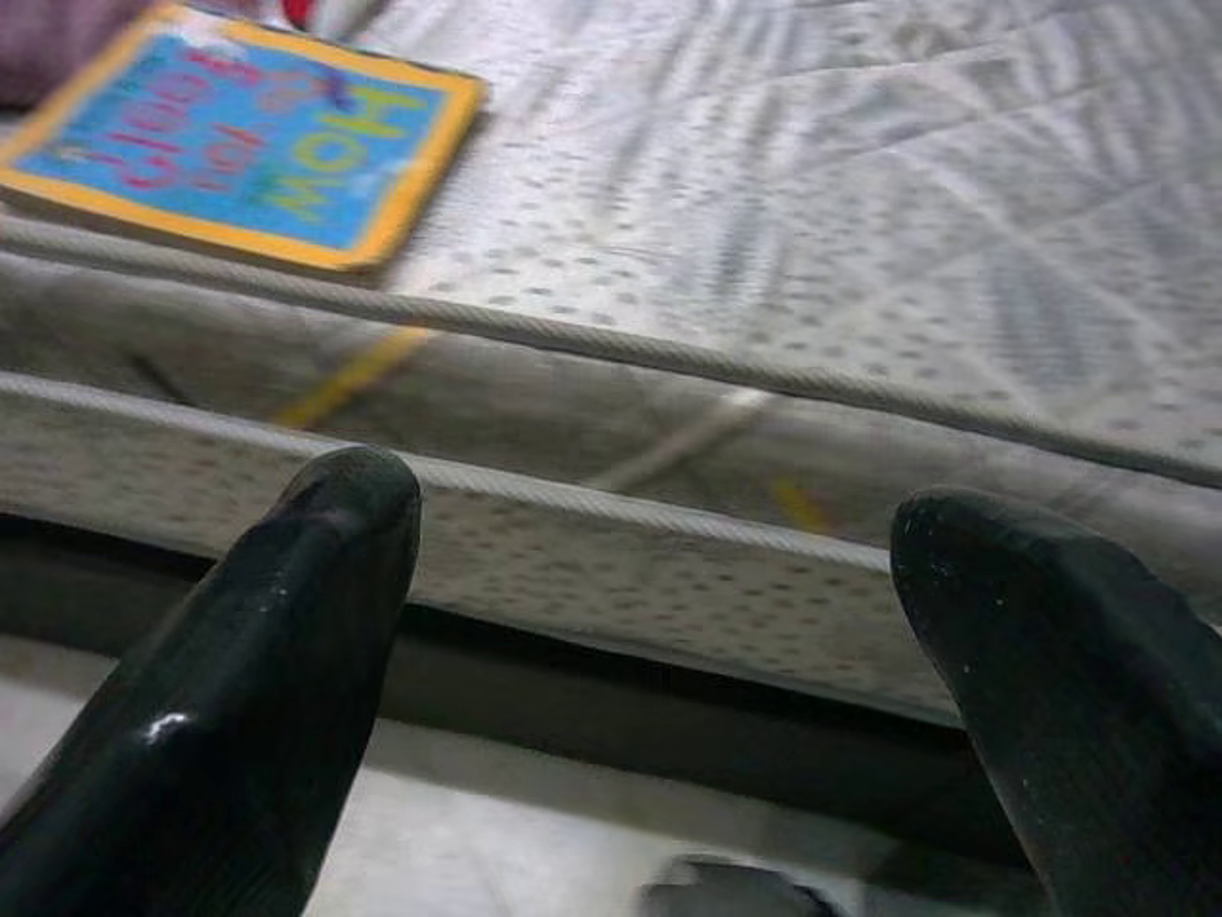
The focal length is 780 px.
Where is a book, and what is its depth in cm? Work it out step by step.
Pixel: (237, 132)
Opposite edges: (57, 90), (433, 184)
Apparent span = √((433 - 57)² + (184 - 90)²) = 388 px
Actual span ≈ 18.8 cm
Depth = focal length · actual span / apparent span = 780 · 18.8 / 388 = 37.8 cm
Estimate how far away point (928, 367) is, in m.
0.338
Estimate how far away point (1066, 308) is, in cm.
37.1
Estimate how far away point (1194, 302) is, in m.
0.382
